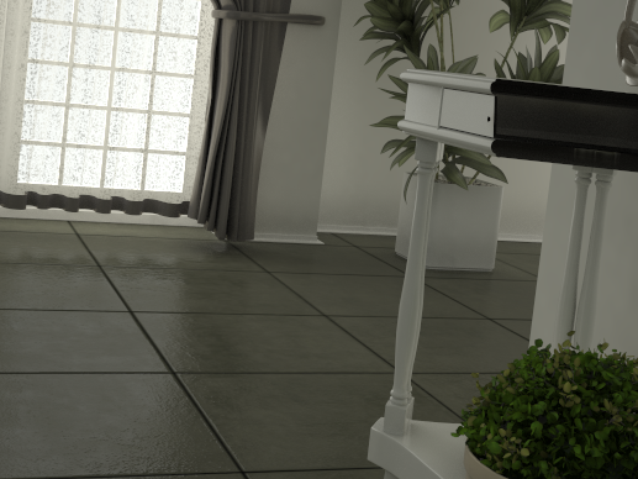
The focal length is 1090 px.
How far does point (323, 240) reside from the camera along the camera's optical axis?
4.85m

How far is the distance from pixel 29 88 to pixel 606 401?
312cm

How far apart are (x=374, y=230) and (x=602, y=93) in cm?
327

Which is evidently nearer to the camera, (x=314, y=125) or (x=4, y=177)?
(x=4, y=177)

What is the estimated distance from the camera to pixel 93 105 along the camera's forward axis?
430 cm

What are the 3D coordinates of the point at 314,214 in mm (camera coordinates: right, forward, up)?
(-21, 4729, 111)

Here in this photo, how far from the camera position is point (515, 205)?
541cm

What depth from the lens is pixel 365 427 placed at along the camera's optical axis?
247 centimetres

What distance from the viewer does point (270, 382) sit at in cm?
272

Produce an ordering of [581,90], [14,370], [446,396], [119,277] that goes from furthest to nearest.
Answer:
[119,277] > [446,396] > [14,370] > [581,90]

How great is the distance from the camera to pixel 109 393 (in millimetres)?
2506

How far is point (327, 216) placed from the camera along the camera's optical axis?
508 cm

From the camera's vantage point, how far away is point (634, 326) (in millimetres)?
2029

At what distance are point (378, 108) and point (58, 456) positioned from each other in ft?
10.5

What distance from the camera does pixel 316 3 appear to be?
4.55 metres

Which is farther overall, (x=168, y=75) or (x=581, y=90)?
(x=168, y=75)

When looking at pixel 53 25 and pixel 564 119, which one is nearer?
pixel 564 119

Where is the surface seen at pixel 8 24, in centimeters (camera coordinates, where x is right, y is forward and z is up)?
(-120, 413, 83)

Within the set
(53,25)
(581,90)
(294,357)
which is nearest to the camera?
(581,90)

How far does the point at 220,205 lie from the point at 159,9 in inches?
31.9

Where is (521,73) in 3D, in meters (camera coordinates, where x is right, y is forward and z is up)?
(0.84, 4.50, 0.69)

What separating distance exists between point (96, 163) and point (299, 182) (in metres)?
0.87

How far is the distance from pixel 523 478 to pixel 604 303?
698 millimetres
